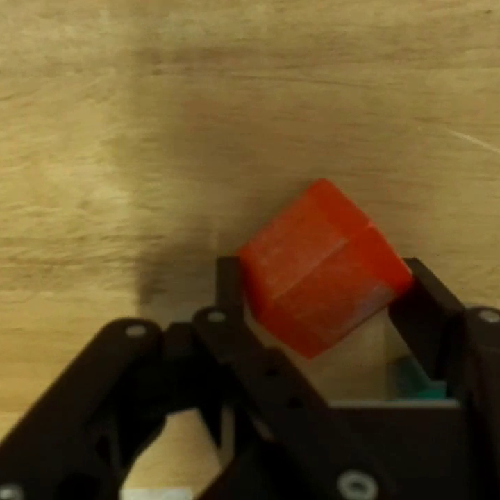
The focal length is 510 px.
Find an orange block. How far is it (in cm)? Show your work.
Pixel: (319, 243)
Edge pixels: (255, 317), (375, 225)
Size in pixels = √((375 - 255)² + (317 - 225)²) = 151 px
Real size ≈ 4.3 cm
Distance from the camera = focal length × real size / size in pixels = 510 × 4.3 / 151 = 14.5 cm
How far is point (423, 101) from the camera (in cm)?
16.0
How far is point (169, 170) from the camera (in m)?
0.17
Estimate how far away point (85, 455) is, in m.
0.08
